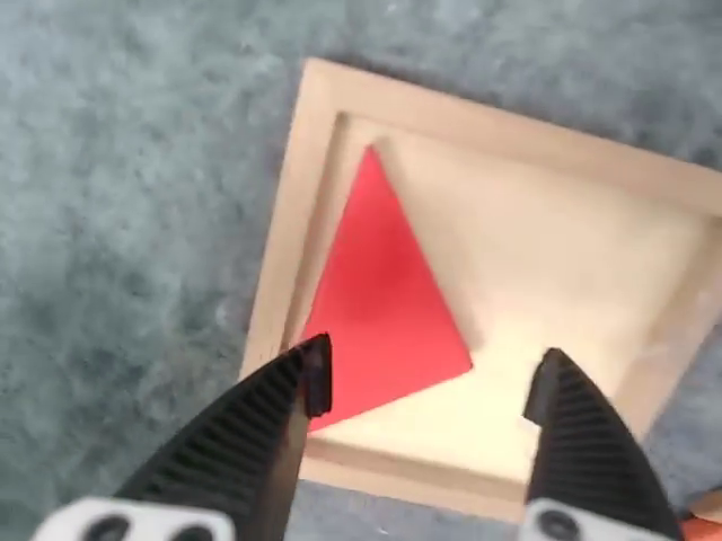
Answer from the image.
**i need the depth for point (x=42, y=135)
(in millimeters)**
136 millimeters

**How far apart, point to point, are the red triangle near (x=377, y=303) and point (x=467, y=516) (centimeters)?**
9.2 centimeters

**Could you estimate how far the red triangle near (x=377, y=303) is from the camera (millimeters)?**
146 millimeters

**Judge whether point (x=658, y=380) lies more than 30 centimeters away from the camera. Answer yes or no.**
no

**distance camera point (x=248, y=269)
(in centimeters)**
14.8 centimeters

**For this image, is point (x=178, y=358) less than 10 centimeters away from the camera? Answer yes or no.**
no

